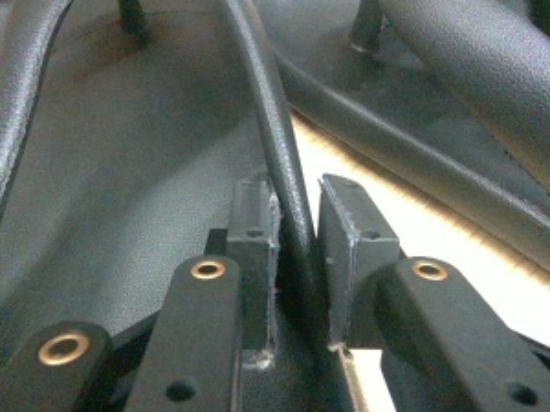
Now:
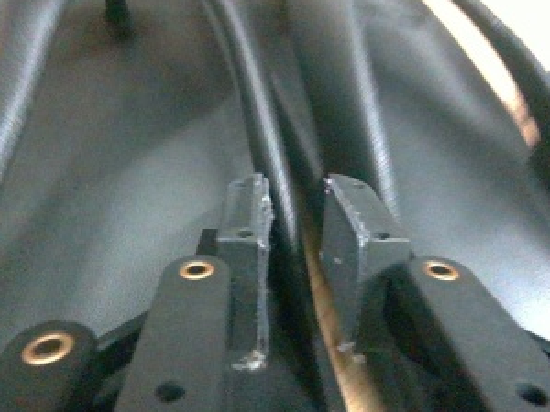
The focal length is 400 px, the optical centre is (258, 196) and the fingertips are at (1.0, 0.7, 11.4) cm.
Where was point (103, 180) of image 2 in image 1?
[124, 194]
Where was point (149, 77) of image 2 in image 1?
[167, 84]
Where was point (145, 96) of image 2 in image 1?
[164, 104]
